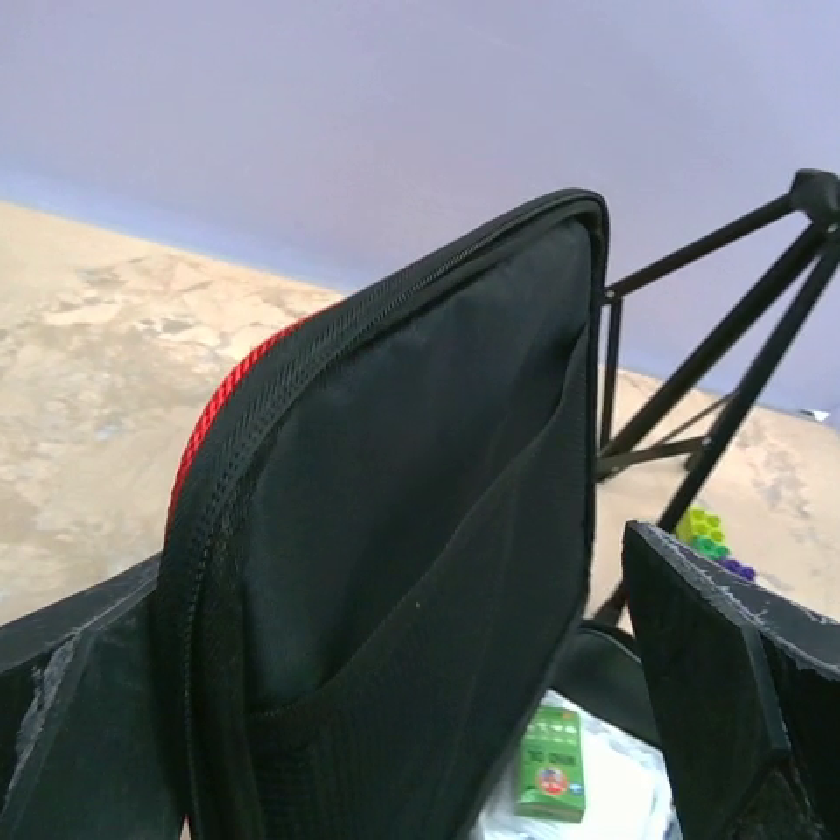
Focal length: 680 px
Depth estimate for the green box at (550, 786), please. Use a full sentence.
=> The range from the camera to the green box at (550, 786) is 34.2 centimeters.
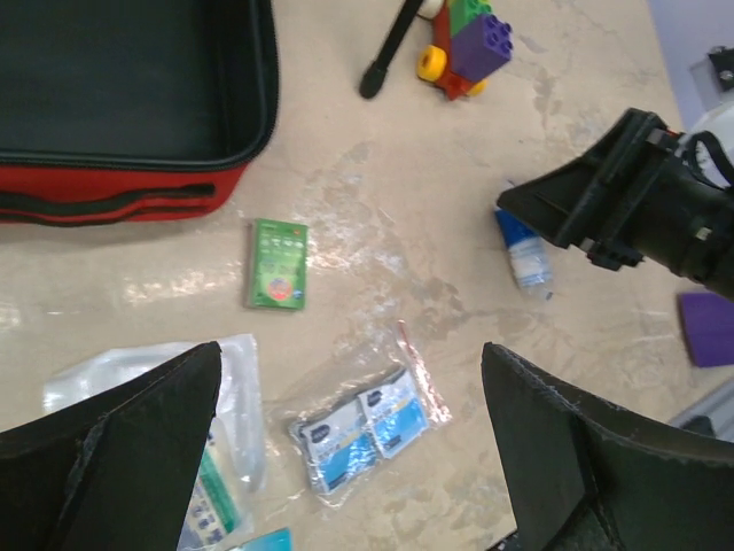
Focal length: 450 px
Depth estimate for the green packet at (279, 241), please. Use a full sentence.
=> The range from the camera to the green packet at (279, 241) is 29.2 centimeters.
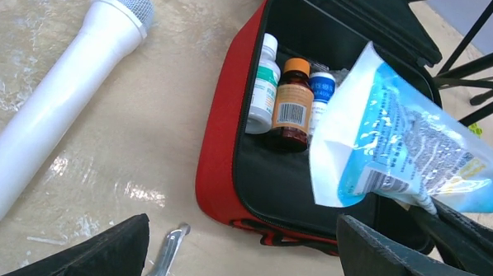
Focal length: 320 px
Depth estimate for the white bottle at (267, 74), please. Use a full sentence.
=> The range from the camera to the white bottle at (267, 74) is 30.9 centimeters.
